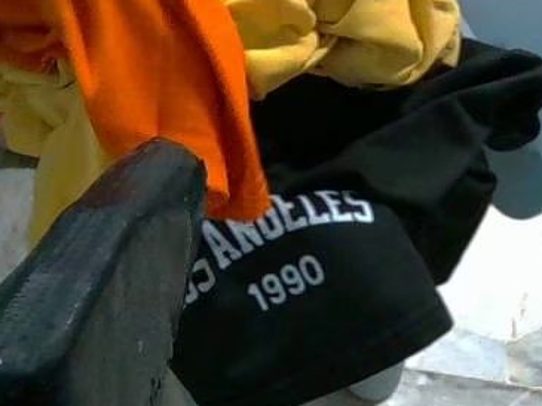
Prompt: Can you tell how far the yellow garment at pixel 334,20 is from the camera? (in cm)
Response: 31.7 cm

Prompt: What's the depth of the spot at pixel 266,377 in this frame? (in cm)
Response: 32.0 cm

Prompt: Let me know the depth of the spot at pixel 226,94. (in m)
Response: 0.267 m

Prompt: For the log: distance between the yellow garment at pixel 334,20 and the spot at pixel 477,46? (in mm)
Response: 129 mm

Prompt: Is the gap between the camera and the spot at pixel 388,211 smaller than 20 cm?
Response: No

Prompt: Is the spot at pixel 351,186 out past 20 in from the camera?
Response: No

